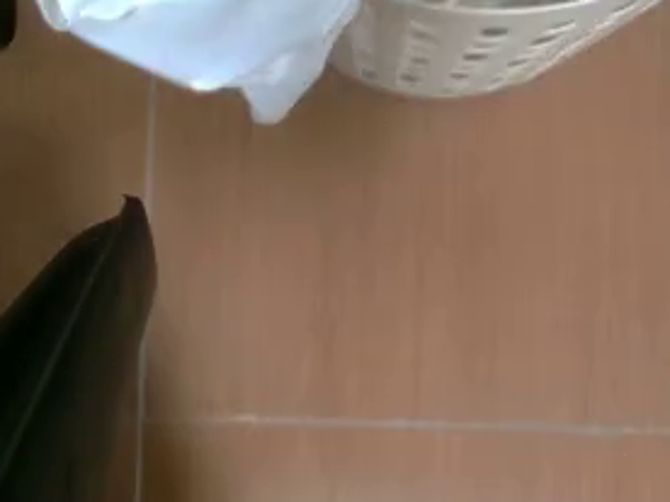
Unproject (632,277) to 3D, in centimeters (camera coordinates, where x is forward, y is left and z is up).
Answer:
(64.1, -25.0, -2.3)

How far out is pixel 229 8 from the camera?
0.341 meters

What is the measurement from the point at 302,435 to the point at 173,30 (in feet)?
1.252

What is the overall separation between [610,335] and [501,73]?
25.8 centimetres

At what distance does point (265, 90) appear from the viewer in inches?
14.57

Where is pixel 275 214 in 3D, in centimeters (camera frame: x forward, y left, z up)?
(65.4, 4.7, 2.9)

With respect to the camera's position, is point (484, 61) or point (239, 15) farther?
point (484, 61)

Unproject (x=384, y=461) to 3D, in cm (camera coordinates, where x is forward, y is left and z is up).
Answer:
(64.1, -4.2, -17.5)

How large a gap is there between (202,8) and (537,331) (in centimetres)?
41.0

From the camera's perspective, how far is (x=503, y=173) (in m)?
0.648

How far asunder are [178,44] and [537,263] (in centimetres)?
38.3

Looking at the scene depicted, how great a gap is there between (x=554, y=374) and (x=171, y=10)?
1.432 feet

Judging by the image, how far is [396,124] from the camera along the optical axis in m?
0.654

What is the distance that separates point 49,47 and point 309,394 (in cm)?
35.8

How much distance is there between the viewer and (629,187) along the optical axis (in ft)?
2.111

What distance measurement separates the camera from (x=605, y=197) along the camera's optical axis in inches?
25.35

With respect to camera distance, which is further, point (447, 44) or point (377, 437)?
point (377, 437)

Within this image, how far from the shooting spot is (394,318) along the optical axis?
64.7 centimetres

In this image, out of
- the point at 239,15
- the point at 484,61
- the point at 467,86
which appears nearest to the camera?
the point at 239,15

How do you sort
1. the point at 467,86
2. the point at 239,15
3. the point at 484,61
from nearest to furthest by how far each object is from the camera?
the point at 239,15
the point at 484,61
the point at 467,86

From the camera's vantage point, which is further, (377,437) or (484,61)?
(377,437)

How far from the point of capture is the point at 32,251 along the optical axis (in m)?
0.660

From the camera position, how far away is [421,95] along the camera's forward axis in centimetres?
63.0
